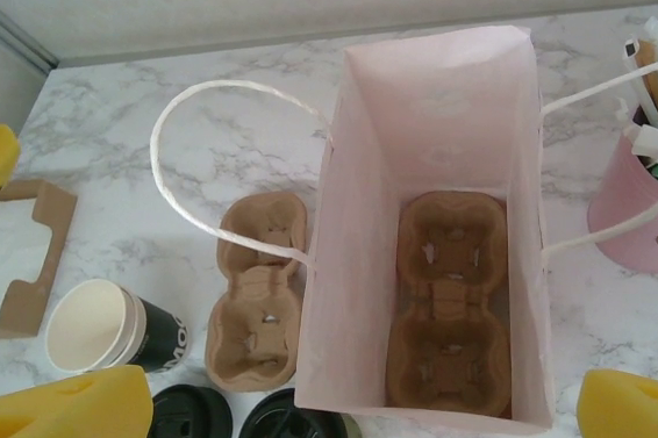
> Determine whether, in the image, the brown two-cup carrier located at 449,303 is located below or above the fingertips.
Above.
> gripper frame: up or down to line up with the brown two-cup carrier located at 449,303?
down
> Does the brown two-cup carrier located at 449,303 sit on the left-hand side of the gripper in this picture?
No.
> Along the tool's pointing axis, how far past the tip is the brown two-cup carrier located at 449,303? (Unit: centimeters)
28.5
